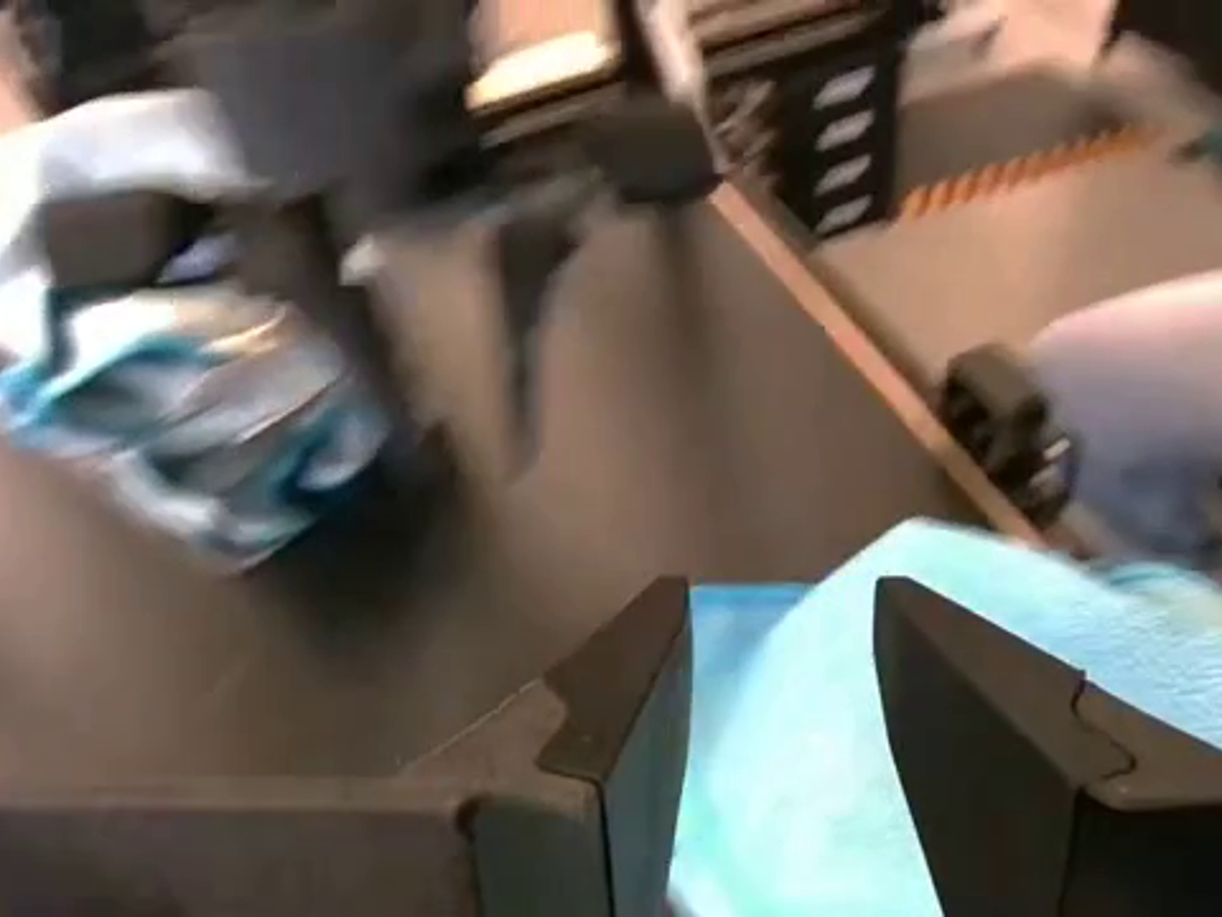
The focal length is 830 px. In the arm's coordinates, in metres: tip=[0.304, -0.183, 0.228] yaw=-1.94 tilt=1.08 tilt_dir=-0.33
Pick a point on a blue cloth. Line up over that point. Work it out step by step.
Blue cloth: pixel (777, 762)
Going straight down, the gripper lands at: (795, 825)
Offset right in the image ≈ -0.002 m
Offset up in the image ≈ 0.014 m
Image right, in the arm's axes = (cos(yaw), sin(yaw)) = (cos(-1.94), sin(-1.94)) = (-0.361, -0.933)
Image up, in the arm's axes = (-sin(yaw), cos(yaw)) = (0.933, -0.361)
Move = offset right * image right + offset up * image up = -0.002 * (-0.361, -0.933) + 0.014 * (0.933, -0.361) = (0.014, -0.003) m
New position = tip + move = (0.304, -0.183) + (0.014, -0.003) = (0.318, -0.186) m
Length of the move = sqrt(0.014^2 + (-0.003)^2) = 0.014 m
Lined up before moving (within 0.02 m)? 0.014 < 0.02, so yes
